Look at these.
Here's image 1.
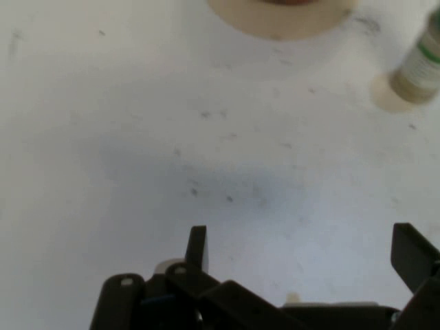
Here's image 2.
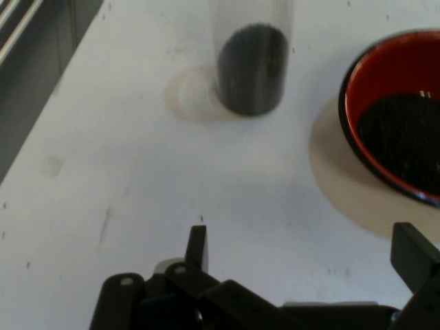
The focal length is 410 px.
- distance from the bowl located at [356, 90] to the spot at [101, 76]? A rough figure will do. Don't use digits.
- twenty-five centimetres
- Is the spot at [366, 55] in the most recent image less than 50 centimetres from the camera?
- yep
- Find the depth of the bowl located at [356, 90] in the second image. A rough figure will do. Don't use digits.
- thirty-four centimetres
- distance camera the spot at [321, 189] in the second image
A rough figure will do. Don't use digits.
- thirty-five centimetres
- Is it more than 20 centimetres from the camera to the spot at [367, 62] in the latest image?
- yep
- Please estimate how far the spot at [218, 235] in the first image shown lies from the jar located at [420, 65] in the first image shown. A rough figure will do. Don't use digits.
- twenty centimetres
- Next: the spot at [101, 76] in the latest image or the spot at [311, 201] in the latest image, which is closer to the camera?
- the spot at [311, 201] in the latest image
